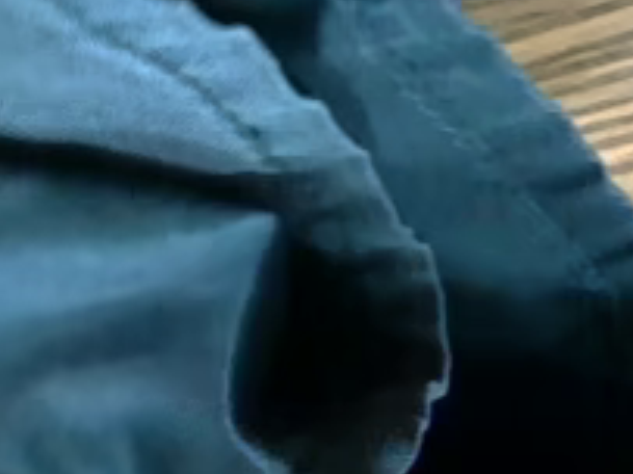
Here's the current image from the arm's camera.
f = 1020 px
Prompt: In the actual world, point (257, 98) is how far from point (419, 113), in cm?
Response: Just about 2.4 cm.

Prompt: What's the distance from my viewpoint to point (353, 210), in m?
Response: Roughly 0.154 m from the viewpoint.

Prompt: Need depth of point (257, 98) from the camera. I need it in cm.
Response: Point (257, 98) sits about 14.6 cm away.

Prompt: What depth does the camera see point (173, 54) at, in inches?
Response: Roughly 5.6 in from the viewpoint.

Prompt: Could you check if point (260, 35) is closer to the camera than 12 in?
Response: Yes.

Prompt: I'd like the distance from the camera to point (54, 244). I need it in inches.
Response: It's about 6.4 in away.

